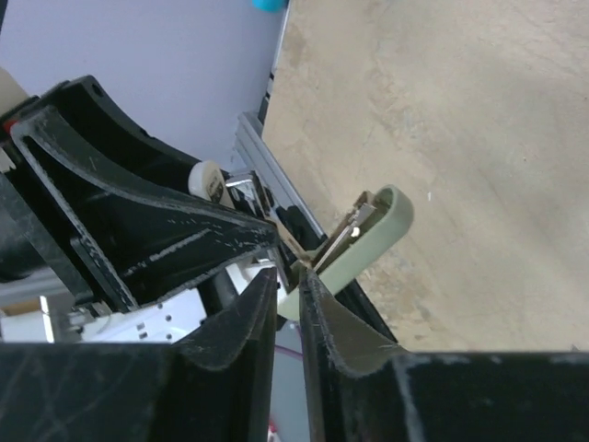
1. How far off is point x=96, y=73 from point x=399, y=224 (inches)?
Somewhere around 17.8 in.
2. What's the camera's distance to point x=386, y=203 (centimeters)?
20.2 cm or so.
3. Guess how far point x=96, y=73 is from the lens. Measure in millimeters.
I'd say 486 mm.
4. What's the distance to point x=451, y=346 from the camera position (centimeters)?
Roughly 33.4 cm.
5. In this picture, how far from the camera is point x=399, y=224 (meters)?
0.196 m or so.
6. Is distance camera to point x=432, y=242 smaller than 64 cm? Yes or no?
yes
